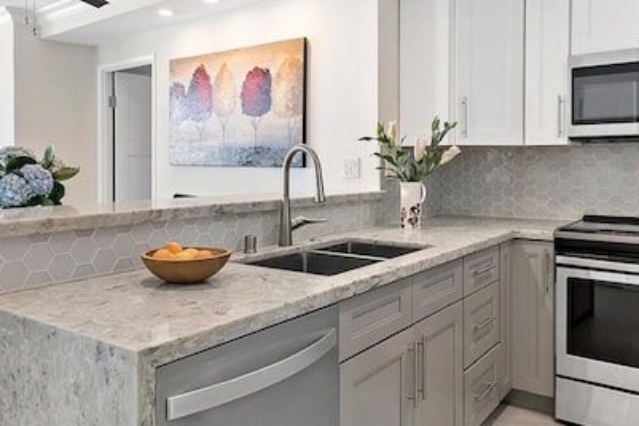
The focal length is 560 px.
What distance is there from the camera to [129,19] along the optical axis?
407cm

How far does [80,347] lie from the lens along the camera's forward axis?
1.15 m

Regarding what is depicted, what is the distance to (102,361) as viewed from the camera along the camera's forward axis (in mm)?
1108

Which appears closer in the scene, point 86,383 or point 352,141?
point 86,383

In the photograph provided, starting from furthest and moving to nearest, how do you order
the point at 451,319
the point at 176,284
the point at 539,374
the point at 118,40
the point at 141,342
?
the point at 118,40 > the point at 539,374 > the point at 451,319 > the point at 176,284 > the point at 141,342

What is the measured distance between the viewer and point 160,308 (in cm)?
134

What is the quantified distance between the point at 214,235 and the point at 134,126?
3.47m

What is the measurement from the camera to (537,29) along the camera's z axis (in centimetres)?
302

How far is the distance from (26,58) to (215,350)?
430 cm

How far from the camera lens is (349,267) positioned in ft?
7.63

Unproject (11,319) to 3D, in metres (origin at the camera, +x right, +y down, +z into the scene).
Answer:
(-0.69, 0.24, 1.29)

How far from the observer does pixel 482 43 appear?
3067 millimetres

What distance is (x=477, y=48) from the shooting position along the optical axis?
3068mm

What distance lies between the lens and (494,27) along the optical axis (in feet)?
10.1

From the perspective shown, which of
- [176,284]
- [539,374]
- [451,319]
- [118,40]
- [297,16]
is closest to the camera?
[176,284]

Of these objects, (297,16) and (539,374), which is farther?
(297,16)

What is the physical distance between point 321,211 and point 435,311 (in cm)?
75

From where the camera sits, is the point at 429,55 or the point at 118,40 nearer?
the point at 429,55

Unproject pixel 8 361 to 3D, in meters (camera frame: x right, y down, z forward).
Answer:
(-0.70, 0.33, 1.30)

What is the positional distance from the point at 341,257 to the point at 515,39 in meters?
1.70

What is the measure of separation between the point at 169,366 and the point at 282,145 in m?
2.54

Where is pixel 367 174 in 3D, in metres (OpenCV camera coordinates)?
(0.27, -0.22, 3.18)

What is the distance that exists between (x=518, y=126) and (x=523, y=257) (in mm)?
742
